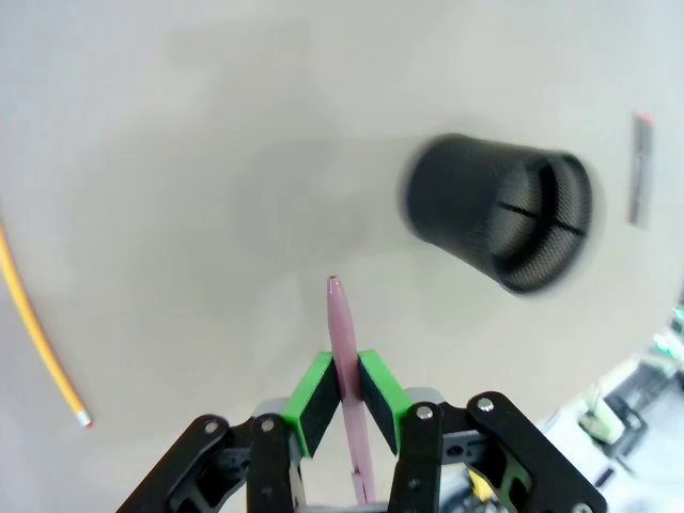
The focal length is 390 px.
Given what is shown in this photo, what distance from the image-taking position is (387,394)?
0.119 metres

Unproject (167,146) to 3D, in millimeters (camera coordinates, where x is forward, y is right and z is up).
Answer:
(199, -101, 68)

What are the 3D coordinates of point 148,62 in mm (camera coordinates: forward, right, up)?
(177, -110, 113)

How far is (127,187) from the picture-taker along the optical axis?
199mm

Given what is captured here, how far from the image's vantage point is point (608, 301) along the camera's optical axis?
1.340 feet

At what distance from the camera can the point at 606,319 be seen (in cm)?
42.0

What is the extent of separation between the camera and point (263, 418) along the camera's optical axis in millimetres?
106

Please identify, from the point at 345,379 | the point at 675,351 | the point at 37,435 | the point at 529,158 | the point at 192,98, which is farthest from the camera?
the point at 675,351

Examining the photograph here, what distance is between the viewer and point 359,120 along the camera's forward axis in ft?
0.755

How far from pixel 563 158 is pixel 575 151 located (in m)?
0.167

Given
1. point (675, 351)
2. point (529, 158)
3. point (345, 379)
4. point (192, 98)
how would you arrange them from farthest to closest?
point (675, 351) → point (192, 98) → point (529, 158) → point (345, 379)

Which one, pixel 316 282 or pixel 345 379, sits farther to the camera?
pixel 316 282

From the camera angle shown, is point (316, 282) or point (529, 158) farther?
point (316, 282)

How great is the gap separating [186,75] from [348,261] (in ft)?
0.522

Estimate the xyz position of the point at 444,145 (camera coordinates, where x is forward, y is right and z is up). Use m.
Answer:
(0.236, 0.064, 0.077)

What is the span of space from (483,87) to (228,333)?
0.252 meters

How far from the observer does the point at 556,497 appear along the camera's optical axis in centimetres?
6.9

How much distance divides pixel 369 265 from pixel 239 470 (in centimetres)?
18.8

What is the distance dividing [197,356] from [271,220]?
11.0cm

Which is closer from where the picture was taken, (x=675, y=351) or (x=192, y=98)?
(x=192, y=98)

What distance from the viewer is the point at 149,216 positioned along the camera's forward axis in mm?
210

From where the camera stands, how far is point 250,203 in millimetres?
229

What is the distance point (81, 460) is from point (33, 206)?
0.216 m
